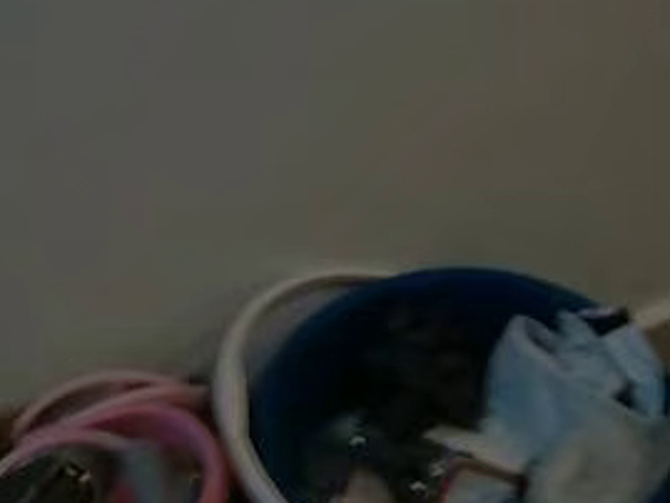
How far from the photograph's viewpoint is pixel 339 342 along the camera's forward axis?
758 millimetres

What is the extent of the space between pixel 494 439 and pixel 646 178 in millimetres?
294

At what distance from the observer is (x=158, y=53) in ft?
2.013

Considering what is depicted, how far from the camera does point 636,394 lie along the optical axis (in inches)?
27.65

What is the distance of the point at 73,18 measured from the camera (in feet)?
1.894

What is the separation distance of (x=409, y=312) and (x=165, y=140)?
23.3 cm

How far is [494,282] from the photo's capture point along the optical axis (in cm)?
78.6

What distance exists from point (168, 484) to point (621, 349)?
33.7 cm

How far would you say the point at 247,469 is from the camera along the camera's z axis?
62.3cm

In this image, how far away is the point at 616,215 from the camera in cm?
89.6

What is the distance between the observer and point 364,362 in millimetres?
754

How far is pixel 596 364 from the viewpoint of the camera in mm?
719

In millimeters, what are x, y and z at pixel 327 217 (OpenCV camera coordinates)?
(-5, -24, 757)

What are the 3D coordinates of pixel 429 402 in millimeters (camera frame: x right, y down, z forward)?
(69, 109, 725)

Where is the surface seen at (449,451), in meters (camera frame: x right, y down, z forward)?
(0.084, 0.146, 0.728)

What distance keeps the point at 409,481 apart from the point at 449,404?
0.063m

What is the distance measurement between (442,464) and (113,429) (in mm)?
240
